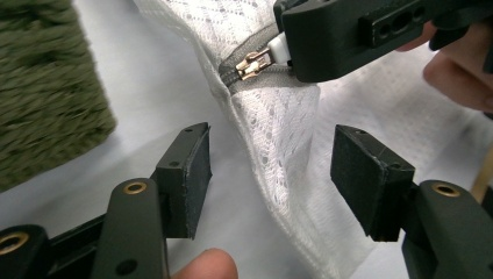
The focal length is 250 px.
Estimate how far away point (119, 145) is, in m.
0.107
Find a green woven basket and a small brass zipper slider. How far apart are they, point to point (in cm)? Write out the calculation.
Green woven basket: at (57, 121), depth ≈ 7.9 cm
Small brass zipper slider: at (256, 62), depth ≈ 8.3 cm
Offset across the image ≈ 6.6 cm
Depth offset = 8.3 - 7.9 = 0.4 cm
Distance = √(offset across the image² + depth offset²) = √(6.6² + 0.4²) = 6.6 cm
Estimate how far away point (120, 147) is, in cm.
10.6
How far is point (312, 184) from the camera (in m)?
0.111
